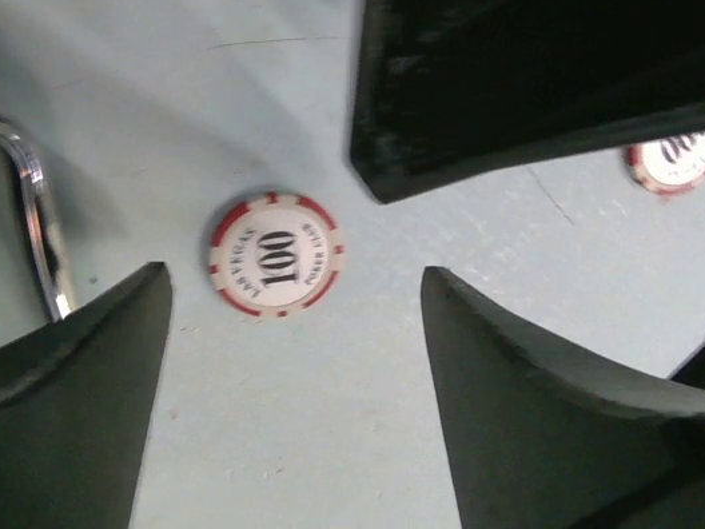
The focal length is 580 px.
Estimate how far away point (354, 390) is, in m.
0.199
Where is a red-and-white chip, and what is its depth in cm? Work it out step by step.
Location: (275, 241)
Endpoints: (210, 255), (342, 255)
Apparent size = 342 - 210 = 132 px
Actual size: about 4.1 cm
Distance from the camera = focal length * actual size / apparent size = 580 * 4.1 / 132 = 18.0 cm
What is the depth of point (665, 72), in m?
0.065
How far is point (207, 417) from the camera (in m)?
0.188
